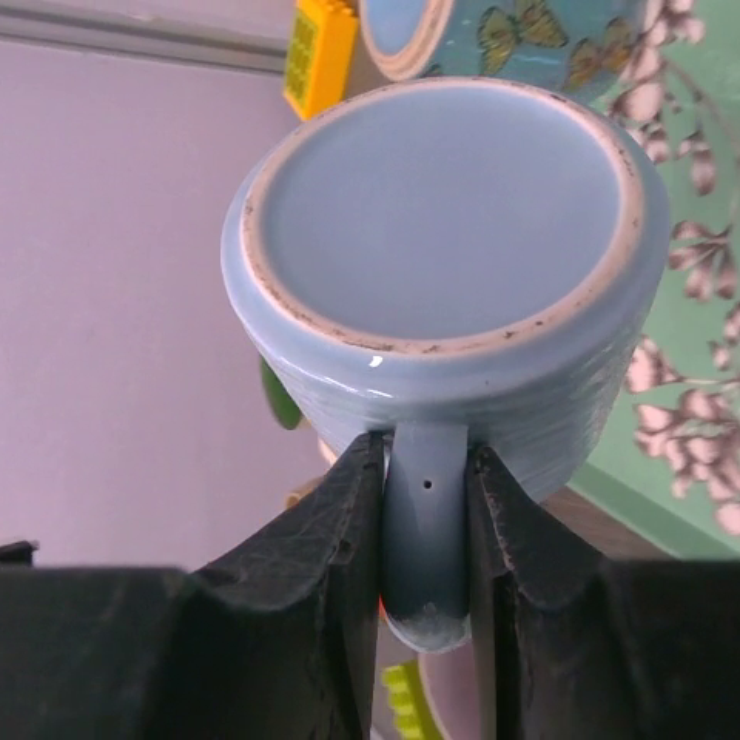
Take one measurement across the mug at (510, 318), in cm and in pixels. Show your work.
Physical size ≈ 8.4 cm
Endpoints: (308, 418), (667, 242)
Size in the image = √((667 - 308)² + (418 - 242)²) = 400 px
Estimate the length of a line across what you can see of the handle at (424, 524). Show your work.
Physical size ≈ 4.4 cm
Endpoints: (424, 423), (424, 651)
Size in the image = 651 - 423 = 228 px
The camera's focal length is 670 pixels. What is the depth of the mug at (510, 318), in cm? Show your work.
Depth = focal length · physical size / size in the image = 670 · 8.4 / 400 = 14.1 cm
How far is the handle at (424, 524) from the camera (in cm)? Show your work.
Depth = focal length · physical size / size in the image = 670 · 4.4 / 228 = 12.9 cm
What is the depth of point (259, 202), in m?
0.153
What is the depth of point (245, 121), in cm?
71.3
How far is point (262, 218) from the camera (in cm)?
15.2
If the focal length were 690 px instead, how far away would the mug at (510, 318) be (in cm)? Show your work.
Depth = focal length · physical size / size in the image = 690 · 8.4 / 400 = 14.5 cm
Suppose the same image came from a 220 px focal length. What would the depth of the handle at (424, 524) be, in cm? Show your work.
Depth = focal length · physical size / size in the image = 220 · 4.4 / 228 = 4.2 cm
